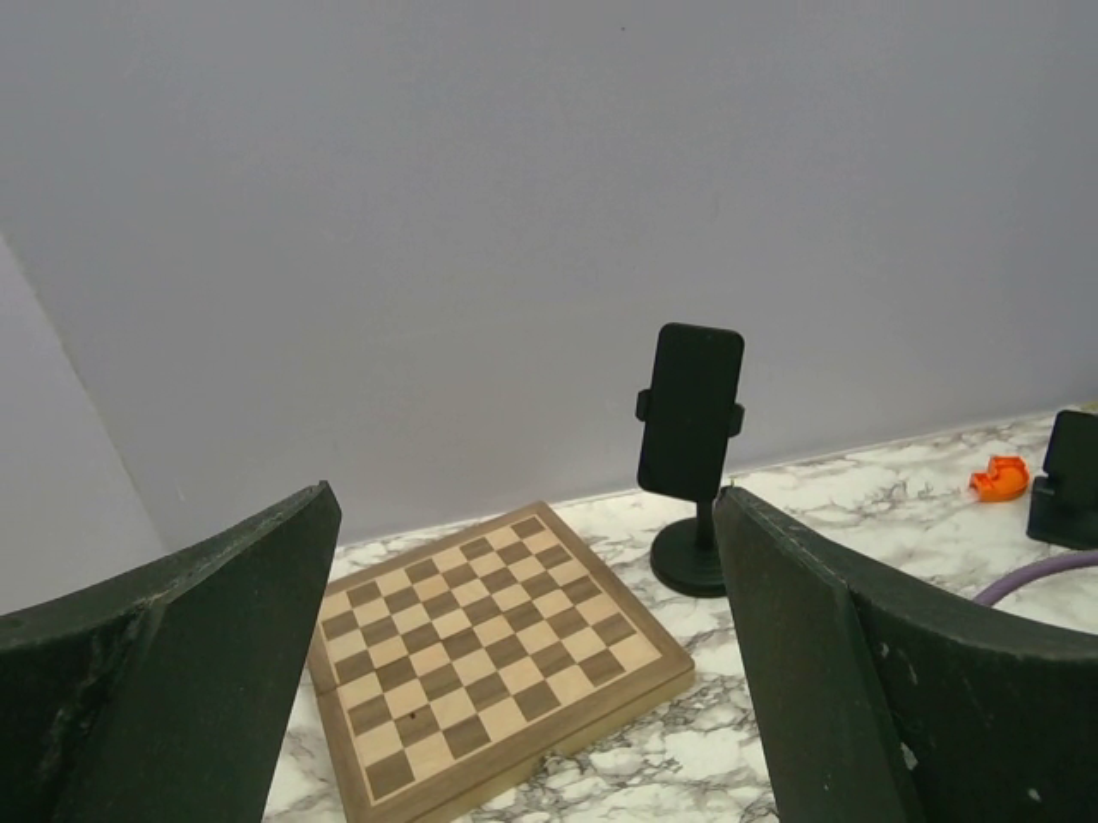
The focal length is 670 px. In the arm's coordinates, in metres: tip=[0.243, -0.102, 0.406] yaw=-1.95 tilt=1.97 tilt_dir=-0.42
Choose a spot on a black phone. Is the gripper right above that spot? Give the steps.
Black phone: pixel (688, 410)
Where the gripper would land: below the image
Gap right in the image ~ 0.099 m
Gap up in the image ~ 0.372 m
Image right, in the arm's axes = (cos(yaw), sin(yaw)) = (cos(-1.95), sin(-1.95)) = (-0.370, -0.929)
Image up, in the arm's axes = (-sin(yaw), cos(yaw)) = (0.929, -0.370)
Move = gap right * image right + gap up * image up = 0.099 * (-0.370, -0.929) + 0.372 * (0.929, -0.370) = (0.309, -0.230) m
Goal = tip + move = (0.243, -0.102) + (0.309, -0.230) = (0.552, -0.332) m
Distance to move = sqrt(0.309**2 + (-0.230)**2) = 0.385 m
Lined up (within 0.02 m)? 0.385 >= 0.02, so no
